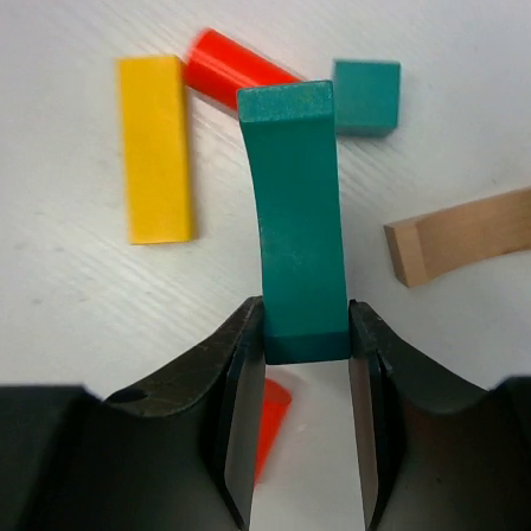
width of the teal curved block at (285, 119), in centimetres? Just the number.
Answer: 2.4
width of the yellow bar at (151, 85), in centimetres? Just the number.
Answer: 2.5
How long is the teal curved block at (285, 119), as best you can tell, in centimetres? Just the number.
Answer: 7.6
